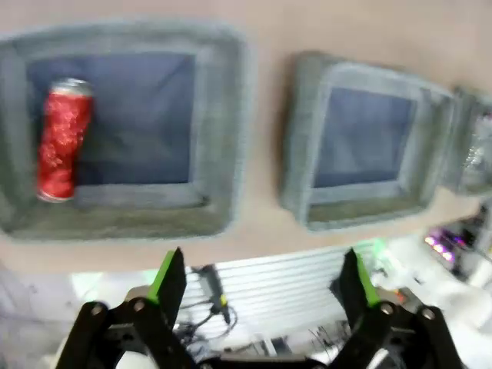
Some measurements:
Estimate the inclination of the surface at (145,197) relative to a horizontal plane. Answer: about 25°
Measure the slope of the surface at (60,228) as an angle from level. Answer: about 87°
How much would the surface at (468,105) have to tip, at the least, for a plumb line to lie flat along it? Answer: about 2°
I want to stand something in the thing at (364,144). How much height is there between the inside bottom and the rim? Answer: about 7.8 cm
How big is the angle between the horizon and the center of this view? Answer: about 58°
